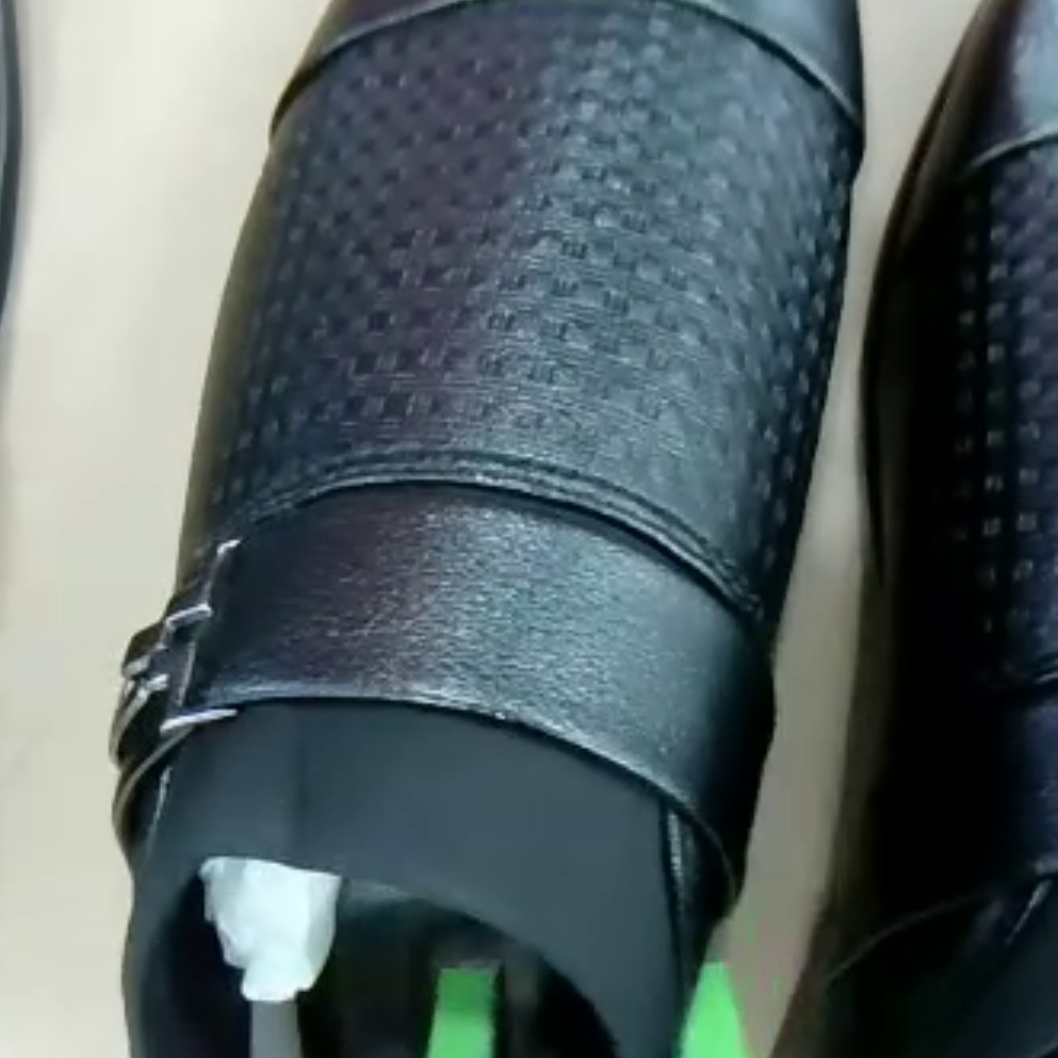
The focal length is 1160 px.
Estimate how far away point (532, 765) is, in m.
0.108
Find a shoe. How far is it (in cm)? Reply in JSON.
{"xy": [445, 720], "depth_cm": 10.7}
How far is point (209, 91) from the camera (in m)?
0.172
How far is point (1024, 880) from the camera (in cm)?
11.8
